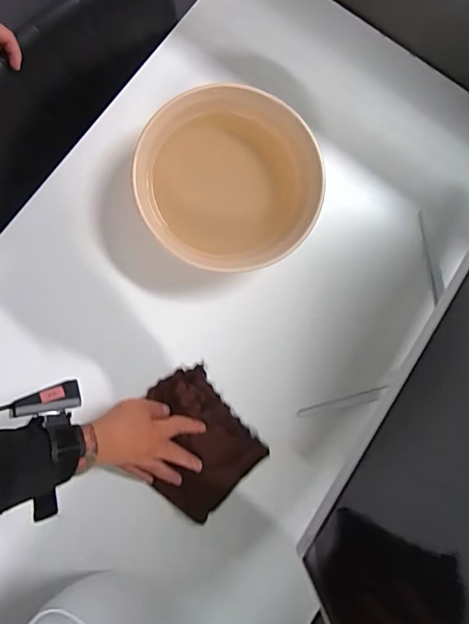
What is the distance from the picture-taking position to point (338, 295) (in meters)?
0.625

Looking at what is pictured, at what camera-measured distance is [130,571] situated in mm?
588

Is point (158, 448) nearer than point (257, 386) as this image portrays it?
Yes

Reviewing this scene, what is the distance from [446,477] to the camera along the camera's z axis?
64.0cm

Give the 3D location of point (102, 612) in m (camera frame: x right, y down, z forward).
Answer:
(-0.161, 0.324, 0.576)

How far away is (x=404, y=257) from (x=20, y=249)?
53.5 centimetres

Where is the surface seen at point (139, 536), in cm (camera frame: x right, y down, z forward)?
(-12.7, 26.2, 61.0)

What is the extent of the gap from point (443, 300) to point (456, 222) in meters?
0.139

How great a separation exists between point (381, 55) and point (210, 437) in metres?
0.591

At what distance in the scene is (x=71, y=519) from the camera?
0.606m

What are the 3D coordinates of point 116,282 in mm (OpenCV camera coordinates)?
(-168, -47, 581)

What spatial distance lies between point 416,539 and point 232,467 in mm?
228

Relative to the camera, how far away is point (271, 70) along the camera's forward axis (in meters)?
0.572

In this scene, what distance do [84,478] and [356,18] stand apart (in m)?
0.776

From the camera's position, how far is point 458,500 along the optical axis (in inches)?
24.82

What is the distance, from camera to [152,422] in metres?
0.533

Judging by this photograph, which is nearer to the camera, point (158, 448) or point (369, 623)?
point (158, 448)

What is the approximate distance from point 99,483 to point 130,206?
0.378 m

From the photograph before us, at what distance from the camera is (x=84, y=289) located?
574 mm

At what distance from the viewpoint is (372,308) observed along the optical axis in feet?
2.073
